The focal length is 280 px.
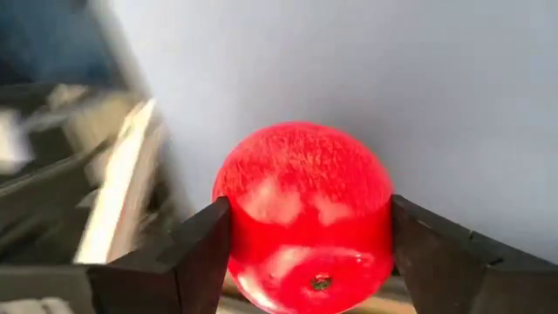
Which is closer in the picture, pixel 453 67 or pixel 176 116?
pixel 453 67

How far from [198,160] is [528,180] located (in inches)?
7.24

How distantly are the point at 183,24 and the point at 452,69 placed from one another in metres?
0.14

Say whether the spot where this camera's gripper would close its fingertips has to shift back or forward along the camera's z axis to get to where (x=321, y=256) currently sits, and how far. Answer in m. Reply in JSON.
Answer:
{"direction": "back", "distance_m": 0.020}

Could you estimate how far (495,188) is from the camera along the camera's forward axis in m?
0.12

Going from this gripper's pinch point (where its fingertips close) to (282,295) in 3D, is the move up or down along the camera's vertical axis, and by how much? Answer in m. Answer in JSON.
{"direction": "down", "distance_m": 0.028}

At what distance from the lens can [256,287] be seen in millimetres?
97

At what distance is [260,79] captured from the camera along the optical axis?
0.502ft

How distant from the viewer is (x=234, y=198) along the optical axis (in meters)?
0.10

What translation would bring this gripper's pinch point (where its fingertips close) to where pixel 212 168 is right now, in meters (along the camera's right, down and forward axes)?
(-0.059, -0.011, 0.090)

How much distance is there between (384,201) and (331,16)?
8.4 centimetres

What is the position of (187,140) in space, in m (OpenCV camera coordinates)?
(-0.065, -0.012, 0.199)

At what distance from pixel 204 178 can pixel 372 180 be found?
0.463 feet

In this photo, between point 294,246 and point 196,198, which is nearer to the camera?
point 294,246

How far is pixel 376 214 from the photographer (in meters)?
0.09

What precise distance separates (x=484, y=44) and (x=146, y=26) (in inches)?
7.00

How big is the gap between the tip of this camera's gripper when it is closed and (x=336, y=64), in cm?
6.8

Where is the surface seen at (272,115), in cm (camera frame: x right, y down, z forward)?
(-0.4, -2.4, 15.9)

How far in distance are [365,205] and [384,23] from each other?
0.253 ft

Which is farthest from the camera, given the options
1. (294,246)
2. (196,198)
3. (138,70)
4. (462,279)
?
(196,198)

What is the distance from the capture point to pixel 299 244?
88 mm

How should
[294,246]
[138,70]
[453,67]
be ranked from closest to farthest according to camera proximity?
[294,246], [453,67], [138,70]

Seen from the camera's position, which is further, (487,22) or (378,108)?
(378,108)

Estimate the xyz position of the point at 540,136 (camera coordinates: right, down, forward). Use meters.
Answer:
(0.101, -0.008, 0.109)

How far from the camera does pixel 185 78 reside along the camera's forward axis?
0.18 meters

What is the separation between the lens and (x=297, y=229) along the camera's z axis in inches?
3.48

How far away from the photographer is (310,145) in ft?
0.33
